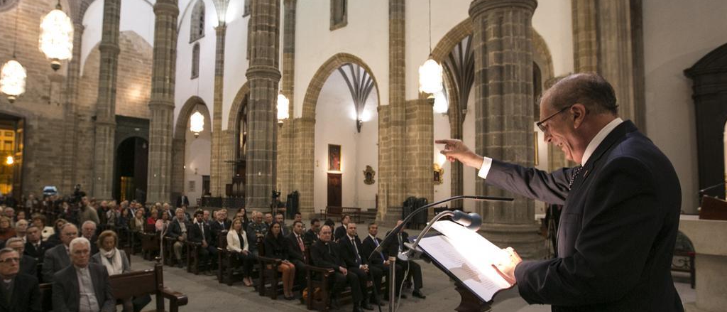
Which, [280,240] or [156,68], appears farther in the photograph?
[156,68]

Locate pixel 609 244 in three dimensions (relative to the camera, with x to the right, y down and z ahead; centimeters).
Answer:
(63, 23, 117)

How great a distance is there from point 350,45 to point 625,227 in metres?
17.5

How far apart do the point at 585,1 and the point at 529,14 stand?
6019 mm

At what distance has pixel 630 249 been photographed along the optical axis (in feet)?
3.82

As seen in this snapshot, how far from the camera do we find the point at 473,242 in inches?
61.6

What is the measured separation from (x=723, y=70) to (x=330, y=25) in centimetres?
1313

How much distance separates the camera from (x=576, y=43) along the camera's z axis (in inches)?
473

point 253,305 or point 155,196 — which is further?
point 155,196

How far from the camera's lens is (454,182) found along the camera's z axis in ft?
66.1

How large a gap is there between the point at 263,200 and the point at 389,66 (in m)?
7.66

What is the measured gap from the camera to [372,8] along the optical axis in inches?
681

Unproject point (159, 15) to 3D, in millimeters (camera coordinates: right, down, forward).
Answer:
(-7769, -5333, 16384)

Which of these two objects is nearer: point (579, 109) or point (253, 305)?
point (579, 109)

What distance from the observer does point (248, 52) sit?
2142 centimetres

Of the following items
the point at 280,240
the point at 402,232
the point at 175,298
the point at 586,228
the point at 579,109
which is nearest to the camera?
the point at 586,228

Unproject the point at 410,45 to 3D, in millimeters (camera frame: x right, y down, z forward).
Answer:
(1667, -3965, 16165)

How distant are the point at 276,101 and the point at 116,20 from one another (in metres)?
11.8

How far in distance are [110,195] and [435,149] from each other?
15275mm

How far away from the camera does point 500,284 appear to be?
1.39 m

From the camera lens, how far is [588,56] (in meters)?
11.7

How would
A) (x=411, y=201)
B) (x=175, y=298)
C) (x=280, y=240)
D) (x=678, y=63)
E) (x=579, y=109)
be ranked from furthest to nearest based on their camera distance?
(x=411, y=201) → (x=678, y=63) → (x=280, y=240) → (x=175, y=298) → (x=579, y=109)

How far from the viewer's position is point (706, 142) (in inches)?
409
